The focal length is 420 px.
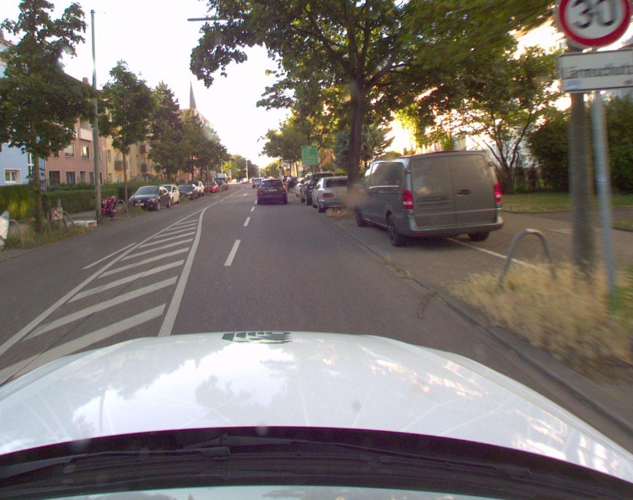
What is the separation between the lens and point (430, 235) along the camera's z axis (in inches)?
337

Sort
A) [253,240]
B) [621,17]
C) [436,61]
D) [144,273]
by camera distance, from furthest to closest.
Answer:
[253,240]
[144,273]
[436,61]
[621,17]

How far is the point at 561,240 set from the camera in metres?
8.71

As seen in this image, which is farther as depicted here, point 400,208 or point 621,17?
point 400,208

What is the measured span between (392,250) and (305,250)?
5.56 feet

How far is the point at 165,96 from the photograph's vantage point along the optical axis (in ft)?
178

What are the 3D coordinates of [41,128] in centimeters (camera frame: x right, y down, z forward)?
(-856, -360, 1143)

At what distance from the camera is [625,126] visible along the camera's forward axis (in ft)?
51.3

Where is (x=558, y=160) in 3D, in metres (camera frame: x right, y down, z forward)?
(9.18, -3.52, 17.46)

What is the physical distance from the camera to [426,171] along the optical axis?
814cm

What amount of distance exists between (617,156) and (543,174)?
3.69 metres

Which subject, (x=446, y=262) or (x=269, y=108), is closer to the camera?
(x=446, y=262)

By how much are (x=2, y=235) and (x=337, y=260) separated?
30.2 ft

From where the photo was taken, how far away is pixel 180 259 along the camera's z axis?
7.76 metres

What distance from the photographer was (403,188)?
8.19 meters

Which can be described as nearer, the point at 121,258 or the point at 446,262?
the point at 446,262

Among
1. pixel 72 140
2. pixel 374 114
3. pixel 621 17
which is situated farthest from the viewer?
pixel 374 114

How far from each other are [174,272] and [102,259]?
240 centimetres

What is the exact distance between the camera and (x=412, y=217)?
8179 millimetres

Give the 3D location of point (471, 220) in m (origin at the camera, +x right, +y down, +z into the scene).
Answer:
(2.81, -0.60, 8.32)

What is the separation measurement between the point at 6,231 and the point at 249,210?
1050 centimetres

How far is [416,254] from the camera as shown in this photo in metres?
8.11

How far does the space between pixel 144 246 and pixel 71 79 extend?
20.9 feet
